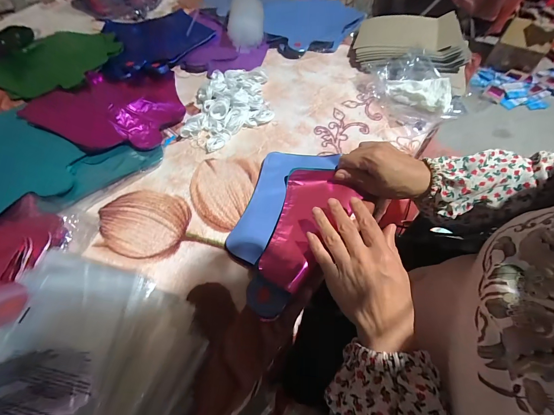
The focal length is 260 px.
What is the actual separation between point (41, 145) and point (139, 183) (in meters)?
0.162

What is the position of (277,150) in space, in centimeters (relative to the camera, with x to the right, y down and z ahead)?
(0.0, -8.9, 40.9)

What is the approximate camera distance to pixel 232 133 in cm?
42.0

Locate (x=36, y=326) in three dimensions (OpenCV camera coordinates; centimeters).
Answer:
(-22.3, 11.1, 24.4)

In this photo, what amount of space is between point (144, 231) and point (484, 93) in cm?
226.6

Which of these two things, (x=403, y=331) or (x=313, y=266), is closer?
(x=403, y=331)

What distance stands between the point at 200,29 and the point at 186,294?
0.601 metres

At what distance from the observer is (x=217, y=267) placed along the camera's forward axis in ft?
1.011

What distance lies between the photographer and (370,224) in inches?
11.23

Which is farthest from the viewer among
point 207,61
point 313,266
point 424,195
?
point 207,61

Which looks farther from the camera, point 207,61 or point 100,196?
point 207,61

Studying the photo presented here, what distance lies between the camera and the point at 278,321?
27.7cm

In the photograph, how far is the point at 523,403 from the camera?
0.155m

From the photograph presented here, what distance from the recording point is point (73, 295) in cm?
26.0

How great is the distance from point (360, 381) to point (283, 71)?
509 mm

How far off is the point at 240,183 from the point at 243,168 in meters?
0.028

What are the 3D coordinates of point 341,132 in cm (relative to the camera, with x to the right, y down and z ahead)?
(10.5, -12.1, 42.5)

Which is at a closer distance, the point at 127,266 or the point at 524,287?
the point at 524,287

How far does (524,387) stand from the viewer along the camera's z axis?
0.160m

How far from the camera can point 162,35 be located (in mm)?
614

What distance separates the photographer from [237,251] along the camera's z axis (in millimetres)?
310

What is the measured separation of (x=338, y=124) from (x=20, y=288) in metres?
0.454

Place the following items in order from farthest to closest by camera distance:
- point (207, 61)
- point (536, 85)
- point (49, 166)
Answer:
point (536, 85), point (207, 61), point (49, 166)
